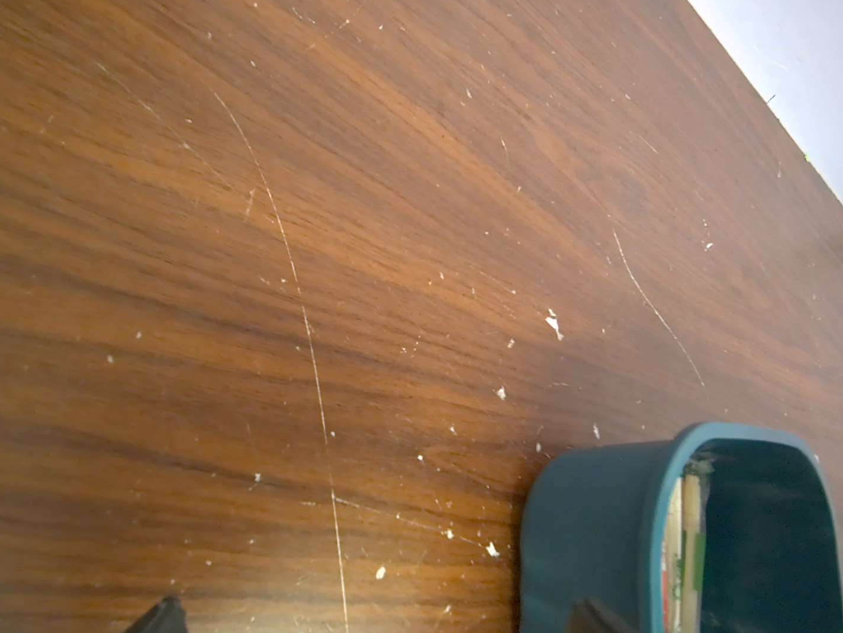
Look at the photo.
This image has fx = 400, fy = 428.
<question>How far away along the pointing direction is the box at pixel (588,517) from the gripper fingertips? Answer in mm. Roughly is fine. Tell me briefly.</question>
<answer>Roughly 48 millimeters.</answer>
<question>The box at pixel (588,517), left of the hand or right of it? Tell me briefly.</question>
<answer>The answer is right.</answer>
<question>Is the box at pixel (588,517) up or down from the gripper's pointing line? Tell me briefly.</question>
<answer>Move the gripper down.</answer>
